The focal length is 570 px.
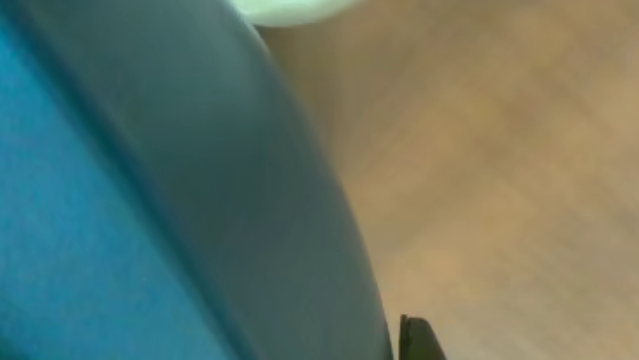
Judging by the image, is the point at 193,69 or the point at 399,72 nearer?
the point at 193,69

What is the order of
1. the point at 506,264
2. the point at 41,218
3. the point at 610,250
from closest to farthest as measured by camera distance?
the point at 41,218 < the point at 610,250 < the point at 506,264

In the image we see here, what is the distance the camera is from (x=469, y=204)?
32.1 centimetres

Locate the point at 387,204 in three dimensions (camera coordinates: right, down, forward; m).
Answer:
(0.043, 0.015, 0.353)

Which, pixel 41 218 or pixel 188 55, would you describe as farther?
pixel 41 218

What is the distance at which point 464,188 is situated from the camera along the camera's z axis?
1.055 ft

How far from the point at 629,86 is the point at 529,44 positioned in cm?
5.4

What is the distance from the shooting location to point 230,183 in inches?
2.47

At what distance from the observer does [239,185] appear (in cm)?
6.3

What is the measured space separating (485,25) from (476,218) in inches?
4.25

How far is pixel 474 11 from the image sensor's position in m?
0.302

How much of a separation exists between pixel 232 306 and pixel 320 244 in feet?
0.054

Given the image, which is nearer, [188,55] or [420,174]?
[188,55]

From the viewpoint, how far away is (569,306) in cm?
29.7

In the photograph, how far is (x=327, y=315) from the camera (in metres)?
0.069

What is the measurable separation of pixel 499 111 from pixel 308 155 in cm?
25.0

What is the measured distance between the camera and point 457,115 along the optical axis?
0.317 metres

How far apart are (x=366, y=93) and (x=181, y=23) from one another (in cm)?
28.8

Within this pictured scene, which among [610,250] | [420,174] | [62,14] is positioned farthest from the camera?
[420,174]

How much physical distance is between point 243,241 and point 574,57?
0.264 m

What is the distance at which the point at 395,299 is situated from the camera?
0.359m

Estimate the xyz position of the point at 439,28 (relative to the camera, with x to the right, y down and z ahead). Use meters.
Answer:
(0.069, -0.086, 0.315)

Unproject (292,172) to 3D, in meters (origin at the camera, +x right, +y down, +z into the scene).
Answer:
(-0.003, -0.001, 0.071)
